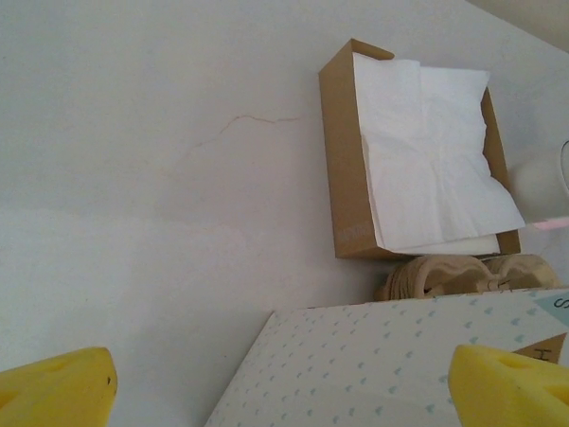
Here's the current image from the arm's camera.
Within 0.04 m, is the end effector aimed at the brown box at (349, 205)? (yes/no) -> no
How far is the brown box beyond where the jaws currently end, along the gripper axis? Tell me briefly. -> 0.246 m or so.
